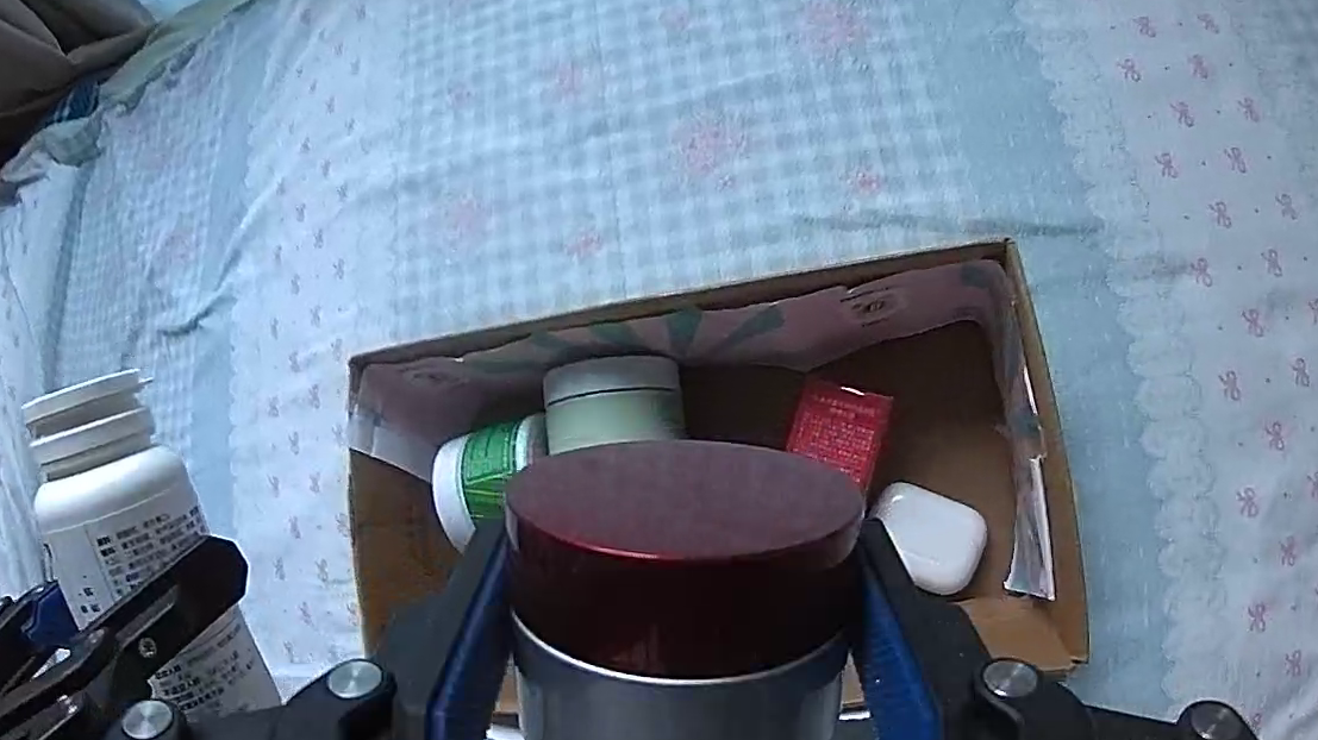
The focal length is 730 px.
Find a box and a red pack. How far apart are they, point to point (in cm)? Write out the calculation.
Box: pixel (1044, 481), depth ≈ 23.6 cm
Red pack: pixel (842, 433), depth ≈ 30.6 cm
Gap in the image plane ≈ 6.2 cm
Depth gap = 30.6 − 23.6 = 7.0 cm
Distance = √(gap in the image plane² + depth gap²) = √(6.2² + 7.0²) = 9.4 cm
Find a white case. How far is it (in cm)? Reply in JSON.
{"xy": [931, 534], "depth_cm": 30.4}
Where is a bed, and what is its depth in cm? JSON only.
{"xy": [675, 76], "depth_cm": 40.9}
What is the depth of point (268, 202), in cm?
51.2
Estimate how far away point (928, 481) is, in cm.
32.2
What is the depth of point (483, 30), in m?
0.470
